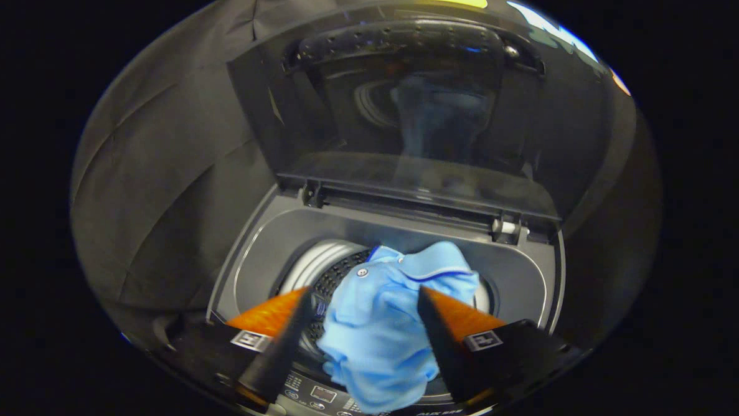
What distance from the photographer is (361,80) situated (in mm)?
130

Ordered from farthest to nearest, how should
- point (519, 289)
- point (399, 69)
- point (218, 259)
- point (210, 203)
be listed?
1. point (218, 259)
2. point (210, 203)
3. point (519, 289)
4. point (399, 69)

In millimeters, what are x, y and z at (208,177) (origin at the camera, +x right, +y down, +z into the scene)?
(-481, -109, 463)

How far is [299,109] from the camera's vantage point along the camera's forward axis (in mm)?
170

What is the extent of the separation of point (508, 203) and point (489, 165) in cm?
4.7

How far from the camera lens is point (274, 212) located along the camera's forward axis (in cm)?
25.5

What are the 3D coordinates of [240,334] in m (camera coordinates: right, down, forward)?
(-0.061, 0.067, 0.062)

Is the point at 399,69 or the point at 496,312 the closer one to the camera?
the point at 399,69

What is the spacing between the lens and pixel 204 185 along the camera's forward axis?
0.461 meters

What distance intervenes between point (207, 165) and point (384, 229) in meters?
0.566

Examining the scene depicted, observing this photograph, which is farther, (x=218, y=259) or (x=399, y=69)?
(x=218, y=259)

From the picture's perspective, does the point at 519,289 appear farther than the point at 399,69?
Yes

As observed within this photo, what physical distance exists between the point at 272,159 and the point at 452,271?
267mm

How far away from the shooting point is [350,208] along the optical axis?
0.814 ft

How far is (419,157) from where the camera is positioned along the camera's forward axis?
17.9 centimetres

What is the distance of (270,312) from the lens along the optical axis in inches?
3.86

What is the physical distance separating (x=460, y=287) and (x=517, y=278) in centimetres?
7.2

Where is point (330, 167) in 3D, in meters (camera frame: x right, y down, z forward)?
(-0.046, -0.054, 0.233)

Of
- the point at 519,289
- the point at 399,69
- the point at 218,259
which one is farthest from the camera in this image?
the point at 218,259

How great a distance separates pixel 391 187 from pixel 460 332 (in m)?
0.169

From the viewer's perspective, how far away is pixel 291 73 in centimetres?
13.3

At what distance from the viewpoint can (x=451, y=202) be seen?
0.629 feet

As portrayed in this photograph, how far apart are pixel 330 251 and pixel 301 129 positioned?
20.7 cm
